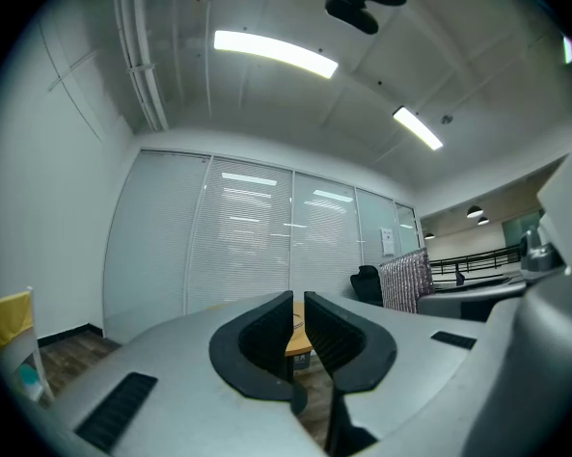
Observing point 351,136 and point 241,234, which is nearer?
point 241,234

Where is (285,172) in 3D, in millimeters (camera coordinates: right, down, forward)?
(-17, -761, 1876)

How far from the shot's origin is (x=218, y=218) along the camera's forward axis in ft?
4.93

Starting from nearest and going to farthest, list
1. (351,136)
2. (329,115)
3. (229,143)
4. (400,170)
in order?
(229,143)
(329,115)
(351,136)
(400,170)

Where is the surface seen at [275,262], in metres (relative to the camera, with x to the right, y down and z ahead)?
(-0.118, 0.377, 1.577)

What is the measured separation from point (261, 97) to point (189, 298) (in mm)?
2927

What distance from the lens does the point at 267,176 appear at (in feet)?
5.85

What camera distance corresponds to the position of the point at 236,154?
1.70 m

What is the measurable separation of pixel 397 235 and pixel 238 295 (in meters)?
2.81

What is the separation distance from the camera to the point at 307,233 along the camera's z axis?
5.791 ft

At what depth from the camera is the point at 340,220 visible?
6.466 ft

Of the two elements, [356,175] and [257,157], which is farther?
[356,175]

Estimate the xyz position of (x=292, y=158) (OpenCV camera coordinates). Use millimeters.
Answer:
(89, -997, 1940)

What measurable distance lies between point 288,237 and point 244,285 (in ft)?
2.36

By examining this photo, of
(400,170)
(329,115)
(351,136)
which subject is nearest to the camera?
(329,115)

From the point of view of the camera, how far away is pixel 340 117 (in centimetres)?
211.0

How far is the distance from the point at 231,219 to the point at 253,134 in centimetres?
128.5

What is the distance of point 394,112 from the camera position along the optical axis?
1297 millimetres

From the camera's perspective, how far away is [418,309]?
0.340 feet

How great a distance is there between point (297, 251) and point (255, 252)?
48.6 cm

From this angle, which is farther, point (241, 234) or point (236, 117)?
point (236, 117)

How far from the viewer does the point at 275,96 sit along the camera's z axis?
1.84 meters

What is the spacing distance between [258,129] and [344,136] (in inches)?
67.55
